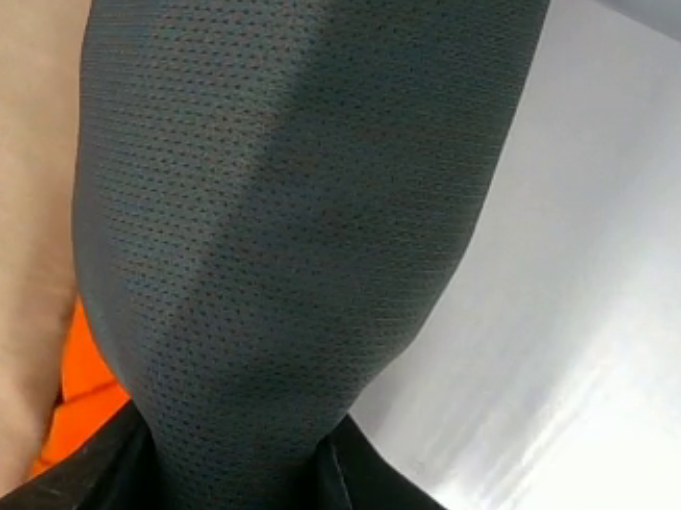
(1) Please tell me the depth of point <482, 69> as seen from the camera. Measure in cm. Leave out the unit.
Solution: 10.5
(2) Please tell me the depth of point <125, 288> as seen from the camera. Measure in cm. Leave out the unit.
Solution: 10.4
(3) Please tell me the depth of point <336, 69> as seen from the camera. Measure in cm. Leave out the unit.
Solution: 9.6
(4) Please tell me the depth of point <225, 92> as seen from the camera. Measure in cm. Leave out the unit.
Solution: 9.6
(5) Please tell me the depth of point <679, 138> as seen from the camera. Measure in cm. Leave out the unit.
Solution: 22.5
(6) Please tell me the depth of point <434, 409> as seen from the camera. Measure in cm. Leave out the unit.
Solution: 25.8
